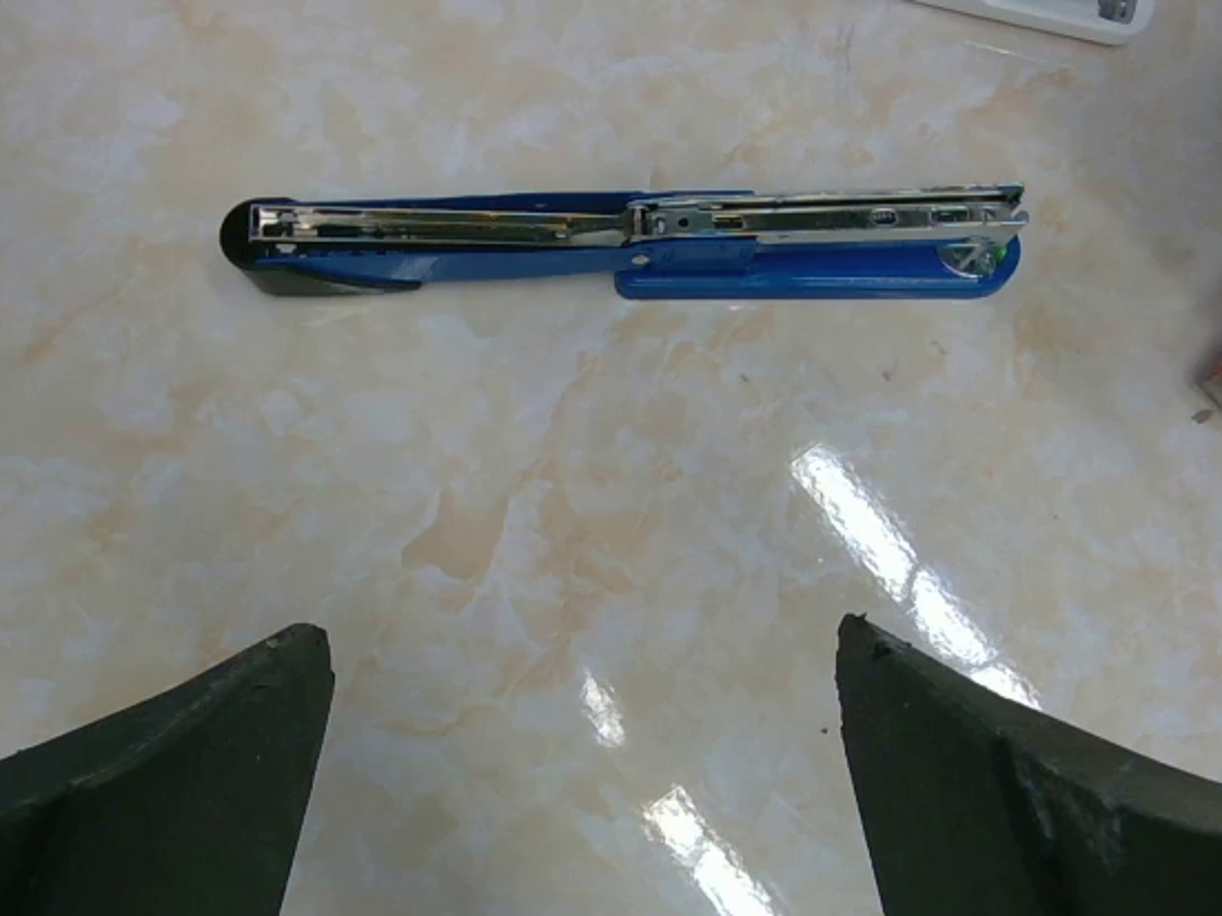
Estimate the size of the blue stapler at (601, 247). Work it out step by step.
Real size ≈ 27.8 cm
Opposite edges: (227, 254), (1017, 241)
Size in pixels = √((1017 - 227)² + (254 - 241)²) = 790 px
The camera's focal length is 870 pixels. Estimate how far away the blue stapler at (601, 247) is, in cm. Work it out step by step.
Depth = focal length · real size / size in pixels = 870 · 27.8 / 790 = 30.6 cm
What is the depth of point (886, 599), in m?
0.308
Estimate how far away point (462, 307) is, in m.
0.320
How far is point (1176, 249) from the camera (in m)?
0.335
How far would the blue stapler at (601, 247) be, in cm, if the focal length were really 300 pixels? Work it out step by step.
Depth = focal length · real size / size in pixels = 300 · 27.8 / 790 = 10.6 cm
